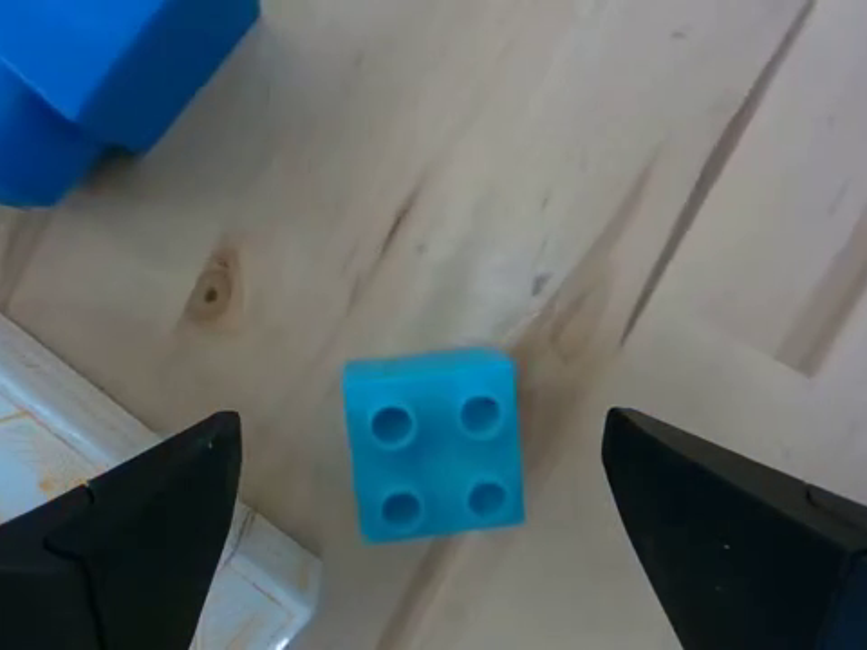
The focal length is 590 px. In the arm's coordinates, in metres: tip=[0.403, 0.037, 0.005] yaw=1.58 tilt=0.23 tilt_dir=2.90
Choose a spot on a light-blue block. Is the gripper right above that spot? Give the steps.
Light-blue block: pixel (432, 445)
Where the gripper would land: (427, 432)
Gap right in the image ≈ 0.001 m
Gap up in the image ≈ -0.001 m
Image right, in the arm's axes = (cos(yaw), sin(yaw)) = (cos(1.58), sin(1.58)) = (-0.009, 1.000)
Image up, in the arm's axes = (-sin(yaw), cos(yaw)) = (-1.000, -0.009)
Move = gap right × image right + gap up × image up = 0.001 × (-0.009, 1.000) + (-0.001) × (-1.000, -0.009) = (0.001, 0.001) m
Goal = tip + move = (0.403, 0.037) + (0.001, 0.001) = (0.404, 0.038) m
Length of the move = √(0.001² + 0.001²) = 0.001 m
Lined up (within 0.02 m)? 0.001 < 0.02, so yes
